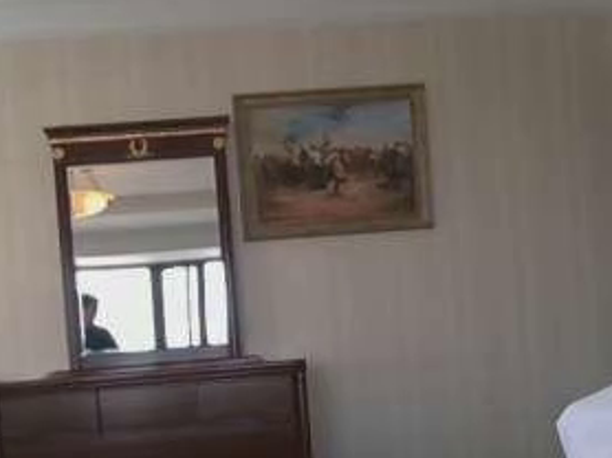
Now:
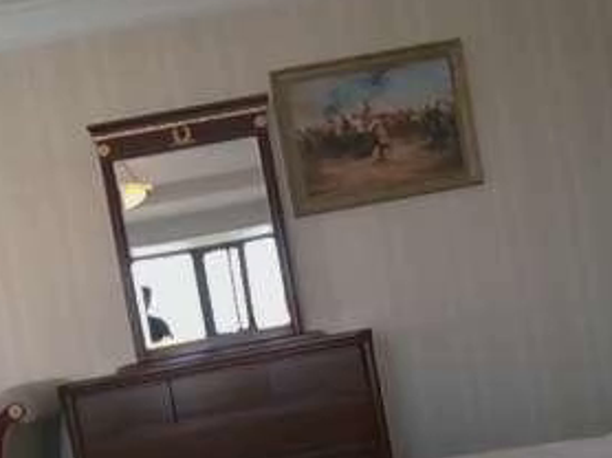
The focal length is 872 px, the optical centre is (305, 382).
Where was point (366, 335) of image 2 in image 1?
[300, 366]
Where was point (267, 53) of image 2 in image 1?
[233, 77]
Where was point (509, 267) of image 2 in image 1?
[451, 312]
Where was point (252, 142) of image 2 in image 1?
[208, 162]
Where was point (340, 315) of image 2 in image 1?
[279, 343]
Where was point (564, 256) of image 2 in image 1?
[506, 307]
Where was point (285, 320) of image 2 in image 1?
[223, 342]
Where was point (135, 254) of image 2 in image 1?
[78, 263]
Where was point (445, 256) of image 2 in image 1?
[389, 295]
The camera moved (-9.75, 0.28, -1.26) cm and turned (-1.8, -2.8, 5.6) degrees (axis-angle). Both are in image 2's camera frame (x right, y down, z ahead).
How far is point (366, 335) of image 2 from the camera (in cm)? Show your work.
Same point in image 1: (300, 366)
Lens distortion: small
Corrected for the turn = (300, 366) rotated by (1.8, 2.8, -5.6) degrees = (340, 337)
Parallax in x = 340 - 366 = -26 px
Pixels from centre = 340 - 305 = 35 px
Depth = (focal length * move right - pixels from centre * move ahead) / parallax = (872 * (-9.75) - 35 * (-1.26)) / (-26) = (-8502 - (-44.1)) / (-26) = -8457.9 / (-26) = 325.3 cm
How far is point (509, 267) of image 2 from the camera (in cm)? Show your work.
Same point in image 1: (451, 312)
Lens distortion: small
Corrected for the turn = (451, 312) rotated by (1.8, 2.8, -5.6) degrees = (487, 267)
Parallax in x = 487 - 509 = -22 px
Pixels from centre = 487 - 305 = 182 px
Depth = (focal length * move right - pixels from centre * move ahead) / parallax = (872 * (-9.75) - 182 * (-1.26)) / (-22) = (-8502 - (-229.32)) / (-22) = -8272.68 / (-22) = 376.0 cm
